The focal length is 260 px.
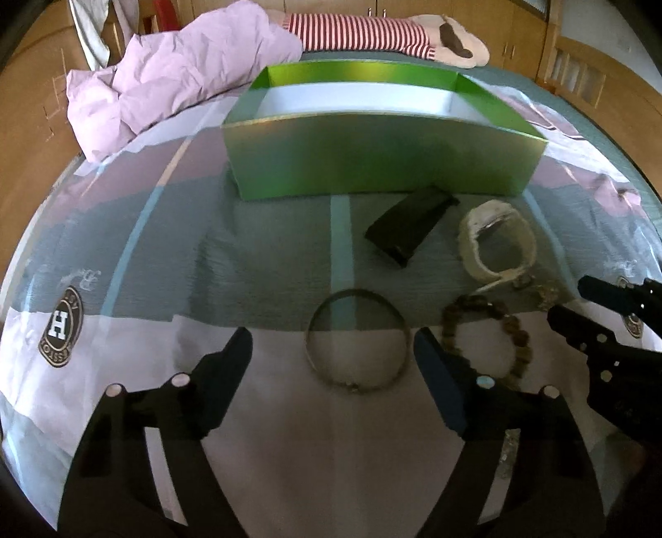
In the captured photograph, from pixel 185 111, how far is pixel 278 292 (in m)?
0.427

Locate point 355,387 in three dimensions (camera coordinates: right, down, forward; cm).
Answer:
(1.3, 6.6, 12.1)

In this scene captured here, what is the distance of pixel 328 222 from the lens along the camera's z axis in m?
0.185

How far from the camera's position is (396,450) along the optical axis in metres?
0.100

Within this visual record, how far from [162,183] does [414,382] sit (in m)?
0.299

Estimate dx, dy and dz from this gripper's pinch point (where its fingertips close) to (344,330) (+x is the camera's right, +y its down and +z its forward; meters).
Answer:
(0.008, 0.003, 0.009)

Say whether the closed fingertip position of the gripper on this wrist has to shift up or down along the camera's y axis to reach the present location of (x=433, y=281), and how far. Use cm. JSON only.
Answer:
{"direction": "up", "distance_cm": 2.2}

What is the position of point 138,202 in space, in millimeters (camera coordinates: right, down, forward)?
(-210, -65, 213)

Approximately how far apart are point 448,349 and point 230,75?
1.791ft

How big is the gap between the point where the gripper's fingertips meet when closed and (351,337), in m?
0.015

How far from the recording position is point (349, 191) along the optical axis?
0.197 meters

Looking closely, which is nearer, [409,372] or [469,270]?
[409,372]

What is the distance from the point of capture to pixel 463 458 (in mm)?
43

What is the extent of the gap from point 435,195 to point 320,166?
8.4 cm

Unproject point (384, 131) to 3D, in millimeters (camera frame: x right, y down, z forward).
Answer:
(36, -87, 151)

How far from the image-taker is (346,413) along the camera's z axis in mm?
114

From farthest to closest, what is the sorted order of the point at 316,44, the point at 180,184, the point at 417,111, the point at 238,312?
the point at 316,44 → the point at 417,111 → the point at 180,184 → the point at 238,312

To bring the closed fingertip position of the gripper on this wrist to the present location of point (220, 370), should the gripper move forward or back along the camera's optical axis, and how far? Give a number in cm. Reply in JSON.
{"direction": "back", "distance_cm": 5.2}

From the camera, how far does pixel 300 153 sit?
0.164 metres

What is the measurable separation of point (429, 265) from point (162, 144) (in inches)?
15.18

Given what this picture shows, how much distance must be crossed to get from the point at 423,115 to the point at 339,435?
197 millimetres

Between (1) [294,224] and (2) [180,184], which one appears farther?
(2) [180,184]

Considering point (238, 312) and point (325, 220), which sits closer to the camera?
point (238, 312)

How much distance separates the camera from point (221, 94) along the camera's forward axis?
1.274 ft

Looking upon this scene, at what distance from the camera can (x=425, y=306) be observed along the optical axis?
146 mm

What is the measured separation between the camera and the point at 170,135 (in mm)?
304

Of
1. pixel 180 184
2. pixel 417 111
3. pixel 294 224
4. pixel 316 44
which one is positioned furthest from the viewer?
pixel 316 44
